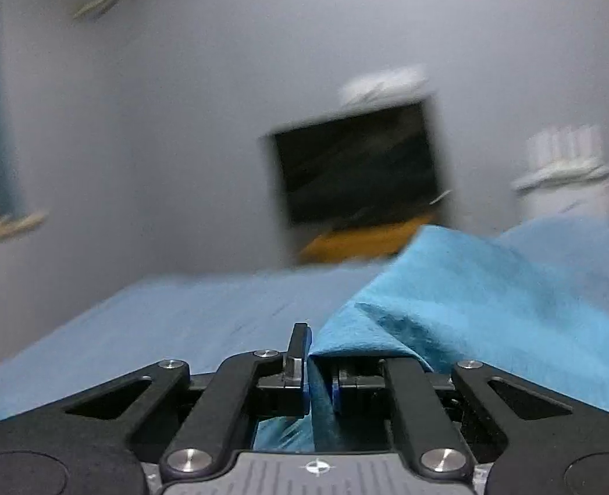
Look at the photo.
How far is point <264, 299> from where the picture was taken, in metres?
1.095
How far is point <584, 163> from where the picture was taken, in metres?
1.637
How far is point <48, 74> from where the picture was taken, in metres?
2.209
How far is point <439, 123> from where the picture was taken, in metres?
1.918
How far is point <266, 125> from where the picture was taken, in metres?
2.269
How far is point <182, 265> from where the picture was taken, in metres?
2.701
